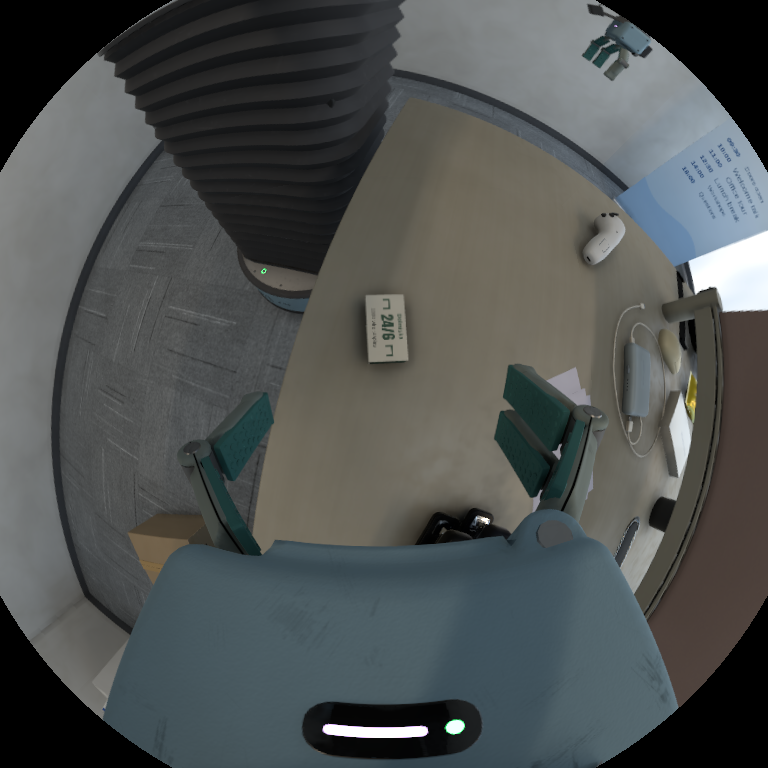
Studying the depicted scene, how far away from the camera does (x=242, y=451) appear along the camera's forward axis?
0.321ft

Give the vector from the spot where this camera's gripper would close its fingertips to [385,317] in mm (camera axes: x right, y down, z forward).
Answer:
(0, -70, 99)

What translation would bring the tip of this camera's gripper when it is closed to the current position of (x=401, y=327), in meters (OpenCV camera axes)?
(0.014, -0.061, 0.100)

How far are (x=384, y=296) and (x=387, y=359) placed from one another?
0.058 meters

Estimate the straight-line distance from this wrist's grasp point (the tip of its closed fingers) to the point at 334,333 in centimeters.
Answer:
13.5

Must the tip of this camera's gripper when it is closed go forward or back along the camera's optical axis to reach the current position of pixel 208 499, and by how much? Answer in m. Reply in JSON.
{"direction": "back", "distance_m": 0.070}

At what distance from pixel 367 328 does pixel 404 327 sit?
1.29 inches

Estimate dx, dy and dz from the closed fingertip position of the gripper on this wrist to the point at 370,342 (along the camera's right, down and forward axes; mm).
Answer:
(-13, -47, 97)

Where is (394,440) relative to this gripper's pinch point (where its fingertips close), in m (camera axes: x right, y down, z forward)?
(0.009, 0.042, 0.114)

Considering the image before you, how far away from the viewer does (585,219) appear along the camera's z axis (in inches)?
11.30

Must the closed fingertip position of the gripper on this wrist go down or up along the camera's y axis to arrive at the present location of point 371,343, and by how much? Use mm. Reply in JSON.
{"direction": "up", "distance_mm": 46}

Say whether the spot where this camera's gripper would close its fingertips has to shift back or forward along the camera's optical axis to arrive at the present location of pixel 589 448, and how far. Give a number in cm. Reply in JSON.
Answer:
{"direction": "back", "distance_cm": 6.9}

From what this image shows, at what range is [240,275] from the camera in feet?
3.117

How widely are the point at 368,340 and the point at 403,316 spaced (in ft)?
0.126

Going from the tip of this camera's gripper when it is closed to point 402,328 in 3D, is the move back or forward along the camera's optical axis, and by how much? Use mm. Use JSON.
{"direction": "forward", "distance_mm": 100}

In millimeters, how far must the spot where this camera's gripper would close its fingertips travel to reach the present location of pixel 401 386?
118

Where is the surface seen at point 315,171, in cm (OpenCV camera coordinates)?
(-11.2, -34.6, 32.3)

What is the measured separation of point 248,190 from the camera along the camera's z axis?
0.365 meters

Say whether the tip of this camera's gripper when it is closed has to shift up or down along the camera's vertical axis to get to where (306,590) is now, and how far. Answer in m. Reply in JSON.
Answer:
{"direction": "down", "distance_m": 0.017}

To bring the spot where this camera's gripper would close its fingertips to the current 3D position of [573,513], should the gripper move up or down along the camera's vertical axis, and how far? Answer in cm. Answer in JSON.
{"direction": "down", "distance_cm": 1.8}
